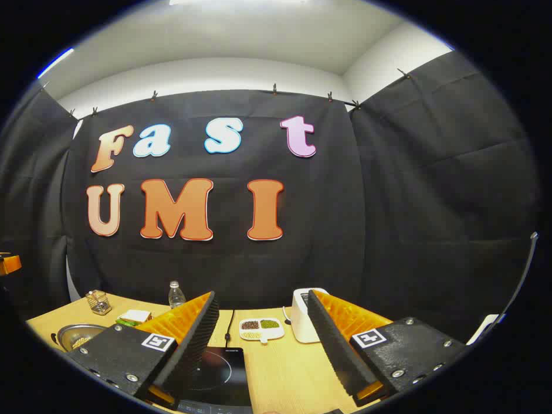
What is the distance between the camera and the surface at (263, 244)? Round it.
Roughly 86 centimetres from the viewpoint.
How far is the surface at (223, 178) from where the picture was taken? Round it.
Approximately 84 centimetres.
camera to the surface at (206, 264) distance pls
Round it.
Around 78 centimetres.
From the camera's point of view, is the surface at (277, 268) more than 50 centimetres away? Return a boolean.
True
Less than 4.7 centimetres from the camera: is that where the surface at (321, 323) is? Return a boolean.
False
